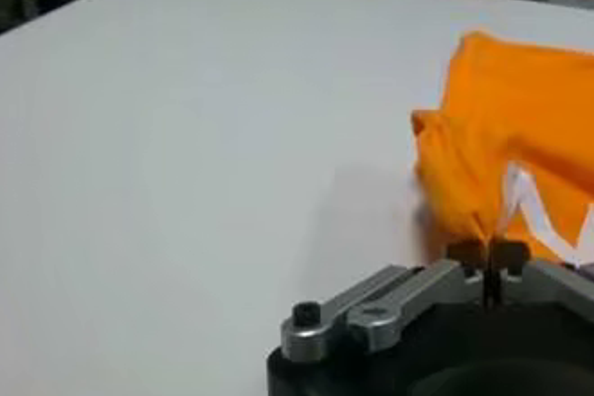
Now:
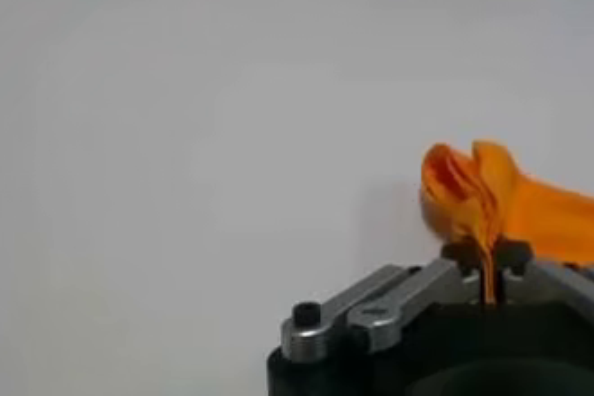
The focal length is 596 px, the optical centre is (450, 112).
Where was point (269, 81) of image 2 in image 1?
[279, 117]
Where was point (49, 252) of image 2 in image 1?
[63, 290]
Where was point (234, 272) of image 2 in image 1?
[240, 304]
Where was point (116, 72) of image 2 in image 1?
[132, 115]
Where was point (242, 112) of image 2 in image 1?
[251, 148]
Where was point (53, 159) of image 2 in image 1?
[70, 200]
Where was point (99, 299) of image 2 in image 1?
[109, 334]
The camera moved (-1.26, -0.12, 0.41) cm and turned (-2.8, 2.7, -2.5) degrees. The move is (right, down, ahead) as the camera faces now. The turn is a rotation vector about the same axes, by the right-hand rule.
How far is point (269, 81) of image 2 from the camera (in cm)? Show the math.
Same point in image 1: (279, 117)
Lens distortion: small
Corrected for the turn = (279, 117) rotated by (2.8, -2.7, 2.5) degrees = (249, 80)
Disparity in x = 249 - 269 = -20 px
Pixels from centre = 249 - 450 = -201 px
Depth = (focal length · move right - pixels from centre · move ahead) / disparity = (596 · (-1.26) - (-201) · 0.41) / (-20) = (-750.96 - (-82.41)) / (-20) = -668.55 / (-20) = 33.4 cm
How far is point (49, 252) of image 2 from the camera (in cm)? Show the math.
Same point in image 1: (63, 290)
Lens distortion: small
Corrected for the turn = (63, 290) rotated by (2.8, -2.7, 2.5) degrees = (20, 246)
Disparity in x = 20 - 49 = -29 px
Pixels from centre = 20 - 450 = -430 px
Depth = (focal length · move right - pixels from centre · move ahead) / disparity = (596 · (-1.26) - (-430) · 0.41) / (-29) = (-750.96 - (-176.3)) / (-29) = -574.66 / (-29) = 19.8 cm
